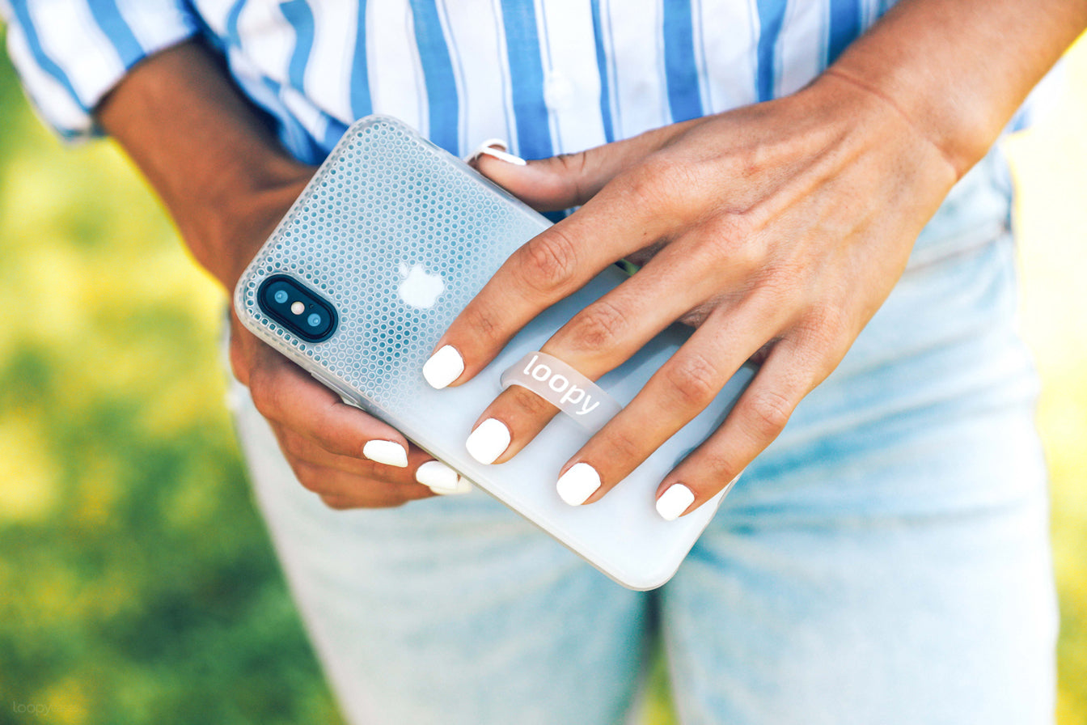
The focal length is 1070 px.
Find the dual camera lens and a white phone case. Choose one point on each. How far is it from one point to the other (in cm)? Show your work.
Dual camera lens: at (297, 307), depth ≈ 30.0 cm
White phone case: at (387, 334), depth ≈ 30.5 cm
Gap across the image ≈ 2.6 cm
Depth gap = 30.5 - 30.0 = 0.5 cm
Straight-line distance = √(gap across the image² + depth gap²) = √(2.6² + 0.5²) = 2.6 cm
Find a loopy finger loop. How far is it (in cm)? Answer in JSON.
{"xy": [563, 389], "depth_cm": 28.5}
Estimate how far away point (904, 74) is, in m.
0.30
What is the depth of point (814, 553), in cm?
34.0
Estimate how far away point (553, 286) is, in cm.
28.1
